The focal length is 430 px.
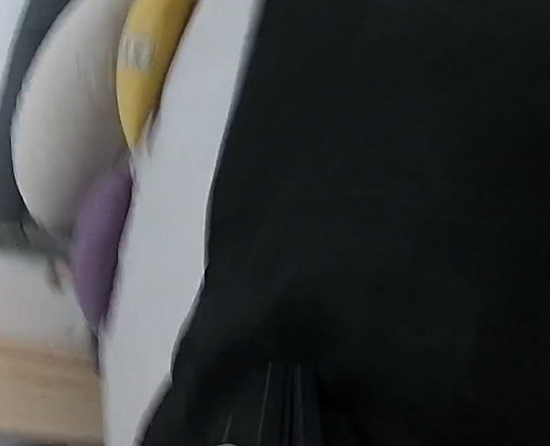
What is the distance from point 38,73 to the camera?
1.28m

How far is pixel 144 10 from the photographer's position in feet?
2.64

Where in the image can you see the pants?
(470, 169)

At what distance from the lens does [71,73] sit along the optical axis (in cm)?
120.3

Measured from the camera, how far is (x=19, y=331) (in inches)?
87.48

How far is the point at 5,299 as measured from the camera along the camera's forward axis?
2.15 meters

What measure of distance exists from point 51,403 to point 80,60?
163.5cm

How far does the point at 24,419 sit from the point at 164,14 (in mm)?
1887

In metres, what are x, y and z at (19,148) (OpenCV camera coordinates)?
(-0.988, -0.307, 1.436)

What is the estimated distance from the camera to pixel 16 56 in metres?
1.72

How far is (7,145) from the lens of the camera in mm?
1834

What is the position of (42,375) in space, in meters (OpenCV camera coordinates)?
(-1.269, 0.786, 1.962)

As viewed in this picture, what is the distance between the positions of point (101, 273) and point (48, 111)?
63.7 centimetres

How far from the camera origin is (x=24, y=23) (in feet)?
5.51
